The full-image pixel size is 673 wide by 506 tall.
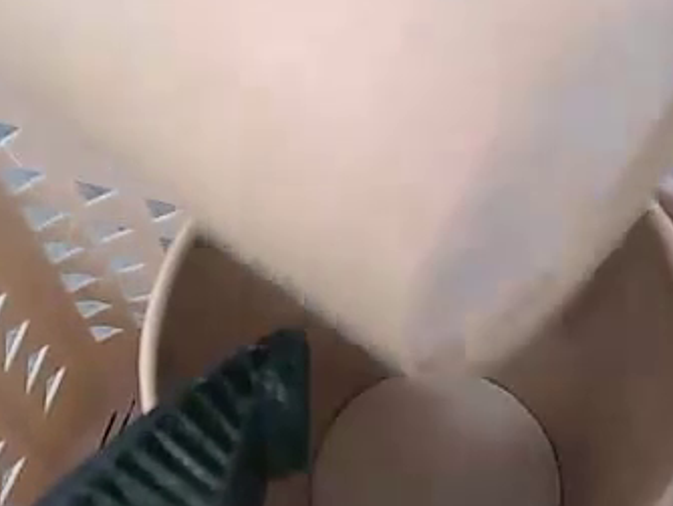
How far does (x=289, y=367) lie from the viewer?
124 mm

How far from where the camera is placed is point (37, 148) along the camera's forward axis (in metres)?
0.200

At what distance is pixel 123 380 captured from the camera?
0.949ft

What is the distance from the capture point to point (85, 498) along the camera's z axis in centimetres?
9.6

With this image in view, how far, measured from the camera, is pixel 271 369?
4.82 inches

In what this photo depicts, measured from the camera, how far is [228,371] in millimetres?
120
